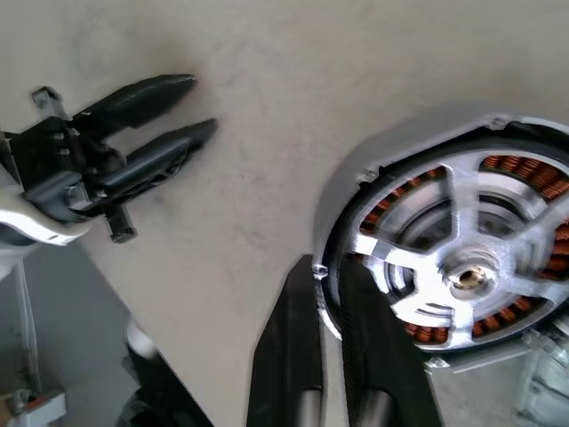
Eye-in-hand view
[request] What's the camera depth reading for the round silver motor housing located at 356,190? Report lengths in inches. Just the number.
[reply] 4.0
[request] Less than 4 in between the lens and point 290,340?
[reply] Yes
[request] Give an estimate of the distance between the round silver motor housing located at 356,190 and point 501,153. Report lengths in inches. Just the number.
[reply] 1.6
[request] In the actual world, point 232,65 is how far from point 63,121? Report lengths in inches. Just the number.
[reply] 3.8
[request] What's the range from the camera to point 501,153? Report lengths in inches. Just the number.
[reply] 3.7
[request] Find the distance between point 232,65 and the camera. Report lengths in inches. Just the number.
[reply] 7.7
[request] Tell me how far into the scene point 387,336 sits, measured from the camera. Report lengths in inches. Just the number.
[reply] 2.6
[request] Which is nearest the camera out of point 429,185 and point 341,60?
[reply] point 429,185
